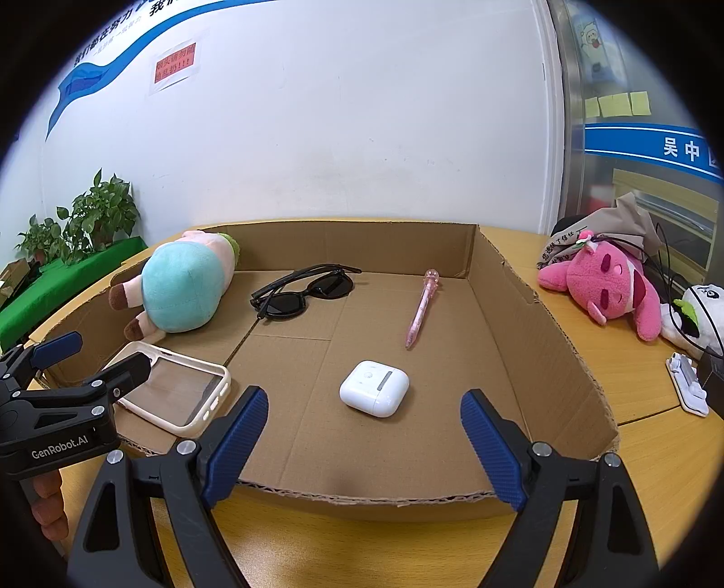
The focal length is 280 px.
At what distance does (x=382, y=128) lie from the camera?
73.0 cm

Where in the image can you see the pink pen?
(421, 312)

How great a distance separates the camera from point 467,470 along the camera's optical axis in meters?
0.15

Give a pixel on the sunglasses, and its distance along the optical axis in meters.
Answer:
(308, 292), 0.359 meters

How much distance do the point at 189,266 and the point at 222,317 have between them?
8.9 centimetres

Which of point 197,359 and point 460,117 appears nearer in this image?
point 197,359

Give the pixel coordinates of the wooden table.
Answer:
(643,389)

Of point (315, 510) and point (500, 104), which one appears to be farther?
point (500, 104)

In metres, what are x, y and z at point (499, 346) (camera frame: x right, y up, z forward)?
(0.139, -0.034, 0.257)

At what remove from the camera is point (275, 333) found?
28.7 centimetres

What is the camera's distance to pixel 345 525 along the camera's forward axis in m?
0.12

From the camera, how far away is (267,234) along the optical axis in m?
0.40

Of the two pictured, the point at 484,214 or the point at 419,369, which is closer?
the point at 419,369

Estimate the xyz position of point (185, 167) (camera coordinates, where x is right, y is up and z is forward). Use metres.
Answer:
(-0.690, 0.570, 0.820)

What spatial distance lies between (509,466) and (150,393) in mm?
270

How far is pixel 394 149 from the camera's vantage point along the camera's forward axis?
76.3cm

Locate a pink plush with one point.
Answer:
[607, 285]

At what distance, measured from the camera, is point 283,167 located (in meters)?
0.82

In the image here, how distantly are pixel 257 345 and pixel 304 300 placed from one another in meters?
0.09

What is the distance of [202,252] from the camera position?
10.49 inches

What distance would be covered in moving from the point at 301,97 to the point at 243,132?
236 mm
